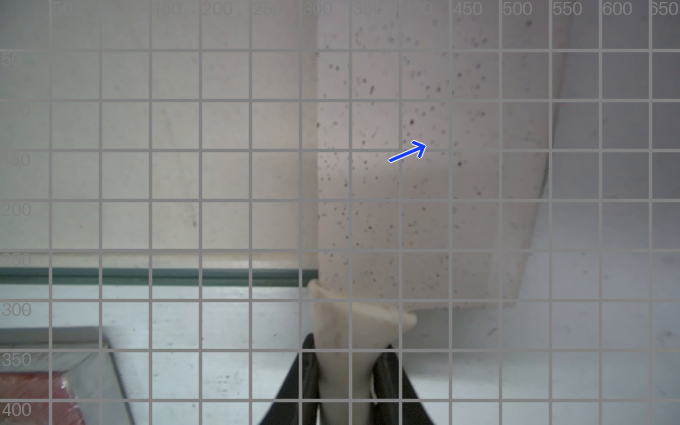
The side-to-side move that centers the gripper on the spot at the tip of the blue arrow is 2.5 centimeters to the right.
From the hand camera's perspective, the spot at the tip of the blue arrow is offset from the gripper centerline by 7.2 centimeters up.
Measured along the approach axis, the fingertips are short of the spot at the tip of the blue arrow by 1.1 centimeters.
